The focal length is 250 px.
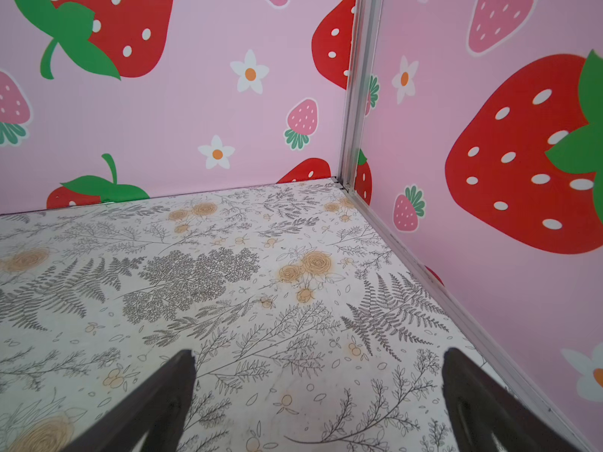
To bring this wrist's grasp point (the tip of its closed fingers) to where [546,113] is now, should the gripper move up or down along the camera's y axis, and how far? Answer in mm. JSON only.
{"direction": "up", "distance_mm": 145}

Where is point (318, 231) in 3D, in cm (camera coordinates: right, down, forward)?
(2.9, 0.8, 40.6)

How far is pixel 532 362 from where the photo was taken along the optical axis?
10.08 inches

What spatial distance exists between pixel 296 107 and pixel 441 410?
0.48 metres

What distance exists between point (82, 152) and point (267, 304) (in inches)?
15.56

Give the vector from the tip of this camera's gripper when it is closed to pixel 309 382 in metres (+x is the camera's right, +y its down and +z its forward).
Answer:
(0.003, 0.084, 0.138)

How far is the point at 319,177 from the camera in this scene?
0.59 m

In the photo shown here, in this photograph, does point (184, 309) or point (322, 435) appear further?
point (184, 309)

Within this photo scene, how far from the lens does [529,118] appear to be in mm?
229

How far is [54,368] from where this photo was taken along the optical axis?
0.24m

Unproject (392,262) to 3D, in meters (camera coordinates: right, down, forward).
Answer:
(0.131, 0.049, 0.354)

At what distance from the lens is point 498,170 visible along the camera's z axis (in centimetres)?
26.5

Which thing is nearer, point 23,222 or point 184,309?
point 184,309

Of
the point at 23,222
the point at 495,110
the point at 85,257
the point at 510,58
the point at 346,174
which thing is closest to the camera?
the point at 510,58

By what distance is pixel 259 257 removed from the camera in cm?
35.9

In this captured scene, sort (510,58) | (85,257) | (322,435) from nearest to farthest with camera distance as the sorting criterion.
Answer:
(322,435) → (510,58) → (85,257)

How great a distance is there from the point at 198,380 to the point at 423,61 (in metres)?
0.45

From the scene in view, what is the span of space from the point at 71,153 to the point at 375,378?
536 mm

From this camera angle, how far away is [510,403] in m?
0.06

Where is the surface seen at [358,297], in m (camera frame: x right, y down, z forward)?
(0.071, 0.081, 0.307)

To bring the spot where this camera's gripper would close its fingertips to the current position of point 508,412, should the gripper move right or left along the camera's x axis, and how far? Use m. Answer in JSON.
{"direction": "right", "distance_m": 0.047}

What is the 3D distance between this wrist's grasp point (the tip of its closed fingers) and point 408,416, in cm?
17.8

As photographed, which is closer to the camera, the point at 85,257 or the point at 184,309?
the point at 184,309

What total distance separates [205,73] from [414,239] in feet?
1.42

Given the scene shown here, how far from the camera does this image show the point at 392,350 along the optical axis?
0.839ft

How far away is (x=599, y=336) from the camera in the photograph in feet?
0.67

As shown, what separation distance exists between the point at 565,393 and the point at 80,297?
512 mm
